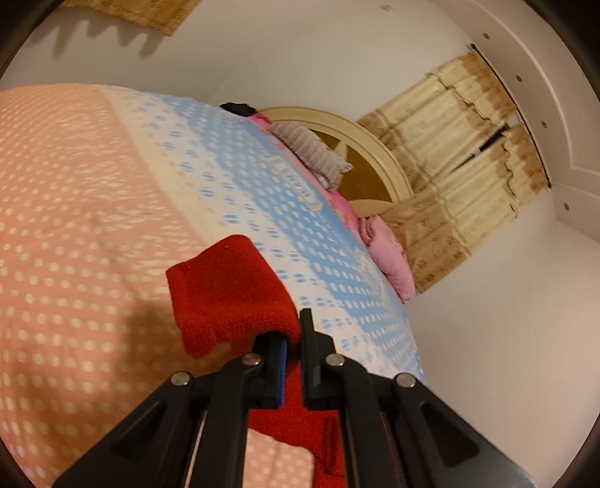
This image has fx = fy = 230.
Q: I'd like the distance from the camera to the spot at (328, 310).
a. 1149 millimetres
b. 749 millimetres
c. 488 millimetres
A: c.
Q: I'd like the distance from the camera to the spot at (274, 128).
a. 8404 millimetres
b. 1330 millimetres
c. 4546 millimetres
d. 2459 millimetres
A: b.
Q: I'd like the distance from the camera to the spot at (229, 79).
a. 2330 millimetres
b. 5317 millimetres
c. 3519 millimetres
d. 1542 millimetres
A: d.
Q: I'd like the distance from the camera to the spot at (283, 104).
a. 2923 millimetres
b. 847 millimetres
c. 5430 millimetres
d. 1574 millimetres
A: d.
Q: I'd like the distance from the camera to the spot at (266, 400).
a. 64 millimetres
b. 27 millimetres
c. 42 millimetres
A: a.
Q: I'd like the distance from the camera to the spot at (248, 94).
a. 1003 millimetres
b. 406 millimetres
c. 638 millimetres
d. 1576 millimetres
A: d.
